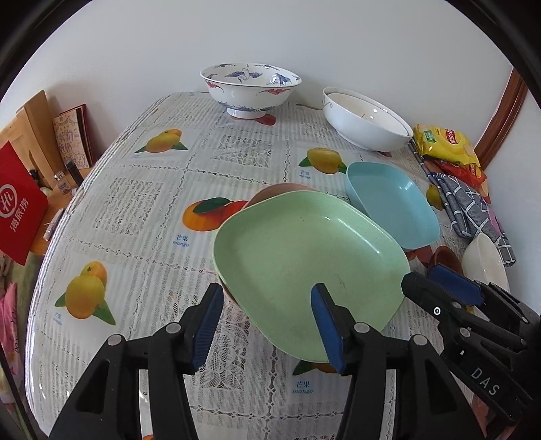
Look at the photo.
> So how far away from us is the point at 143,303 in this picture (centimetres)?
Depth: 15.3 centimetres.
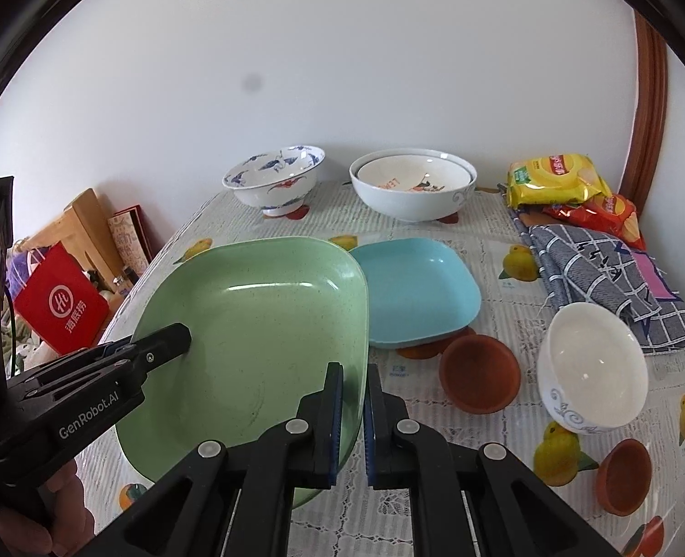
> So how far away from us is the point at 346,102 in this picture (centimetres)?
Depth: 44.8 centimetres.
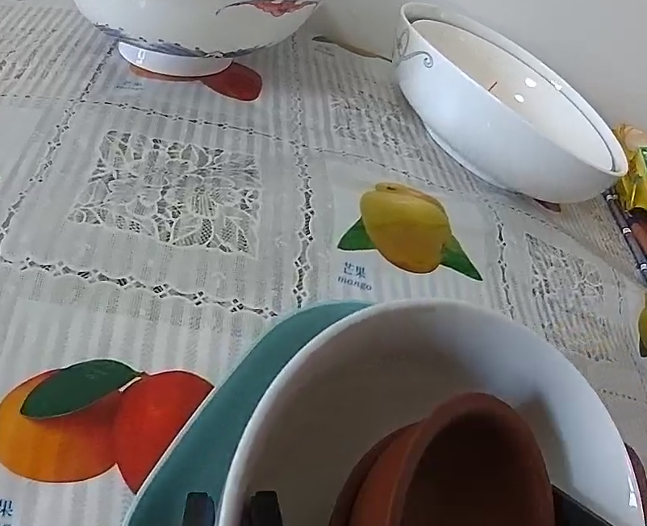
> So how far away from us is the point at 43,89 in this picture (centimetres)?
Depth: 23.9 centimetres.
